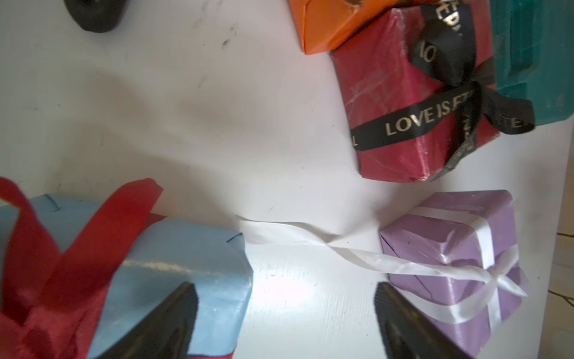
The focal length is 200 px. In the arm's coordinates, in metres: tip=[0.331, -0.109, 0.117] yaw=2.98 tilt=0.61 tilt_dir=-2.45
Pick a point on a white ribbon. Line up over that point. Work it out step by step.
White ribbon: pixel (260, 232)
Spot straight below the gripper: (240, 234)
Offset right in the image ≈ 0.019 m
Offset up in the image ≈ 0.000 m
Image right, in the arm's axes = (cos(yaw), sin(yaw)) = (cos(2.98), sin(2.98)) = (-0.987, 0.161)
Image up, in the arm's axes = (-sin(yaw), cos(yaw)) = (-0.161, -0.987)
Move = offset right · image right + offset up · image up = 0.019 · (-0.987, 0.161) + 0.000 · (-0.161, -0.987) = (-0.019, 0.003) m
Target = tip + move = (0.331, -0.109) + (-0.019, 0.003) = (0.312, -0.106) m
Distance to move = √((-0.019)² + 0.003²) = 0.019 m
Lined up to begin with (within 0.02 m)? 0.019 < 0.02, so yes
